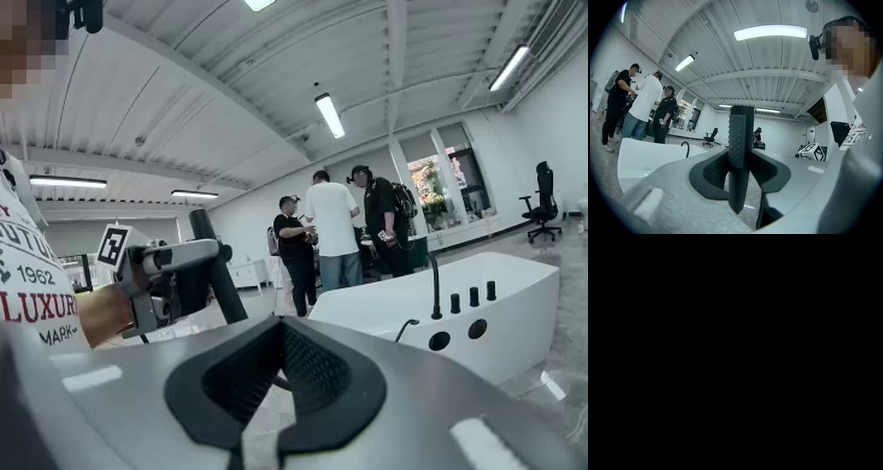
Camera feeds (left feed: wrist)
pixel (124, 161) compared to pixel (441, 327), nearer: pixel (441, 327)
farther from lens, pixel (271, 126) or pixel (283, 95): pixel (271, 126)
closer to viewer pixel (216, 264) vs pixel (138, 131): pixel (216, 264)
camera range to pixel (404, 330): 2 ft
spatial distance pixel (404, 330) to pixel (138, 131): 10 ft
measured distance pixel (216, 264) to pixel (271, 126): 9 ft
pixel (124, 161) to pixel (441, 327) dist: 12 ft
